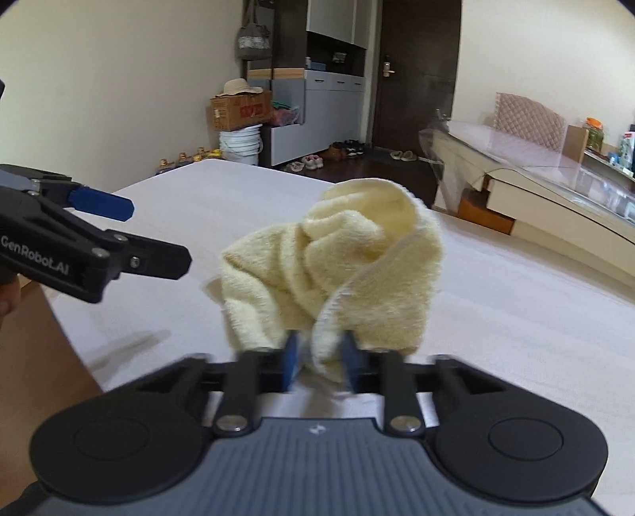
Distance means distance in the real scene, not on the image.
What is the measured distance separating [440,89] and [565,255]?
313.9 centimetres

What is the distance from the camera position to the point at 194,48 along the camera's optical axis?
1459mm

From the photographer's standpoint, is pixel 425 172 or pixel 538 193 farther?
pixel 425 172

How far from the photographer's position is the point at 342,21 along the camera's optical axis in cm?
208.3

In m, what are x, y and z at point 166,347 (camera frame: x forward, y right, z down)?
(0.169, -0.099, 0.051)

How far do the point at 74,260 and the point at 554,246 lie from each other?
1.531 feet

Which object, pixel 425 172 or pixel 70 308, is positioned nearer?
pixel 70 308

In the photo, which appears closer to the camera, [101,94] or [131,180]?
[101,94]

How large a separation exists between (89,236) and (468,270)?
291 mm

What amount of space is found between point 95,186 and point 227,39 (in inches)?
55.65

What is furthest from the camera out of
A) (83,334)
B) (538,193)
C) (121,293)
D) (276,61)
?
(276,61)

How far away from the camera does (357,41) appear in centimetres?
242.2

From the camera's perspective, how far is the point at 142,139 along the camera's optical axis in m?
1.480

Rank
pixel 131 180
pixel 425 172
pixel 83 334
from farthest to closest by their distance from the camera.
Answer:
pixel 425 172, pixel 131 180, pixel 83 334

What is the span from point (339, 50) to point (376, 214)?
3.376m

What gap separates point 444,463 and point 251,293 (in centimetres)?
17.0

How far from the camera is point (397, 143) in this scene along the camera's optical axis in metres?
3.171

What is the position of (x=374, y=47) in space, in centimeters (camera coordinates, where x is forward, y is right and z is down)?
(262.3, 63.8, -250.6)

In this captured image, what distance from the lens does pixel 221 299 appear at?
8.33 inches

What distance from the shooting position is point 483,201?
35.3 cm

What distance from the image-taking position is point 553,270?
27.1 centimetres

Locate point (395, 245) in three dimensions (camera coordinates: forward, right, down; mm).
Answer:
(156, 42, -13)

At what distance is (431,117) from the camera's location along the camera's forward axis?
9.159ft
